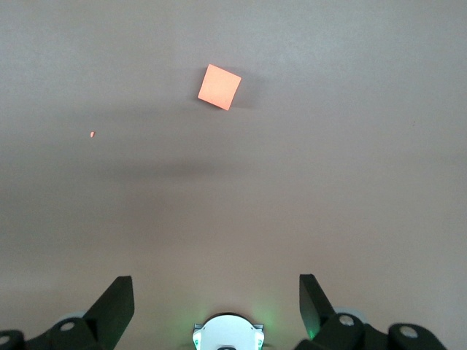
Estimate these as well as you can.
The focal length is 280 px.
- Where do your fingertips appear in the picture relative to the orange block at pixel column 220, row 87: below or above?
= below
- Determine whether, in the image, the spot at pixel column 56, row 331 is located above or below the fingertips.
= below
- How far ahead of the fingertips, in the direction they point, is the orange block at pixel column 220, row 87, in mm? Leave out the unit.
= 351
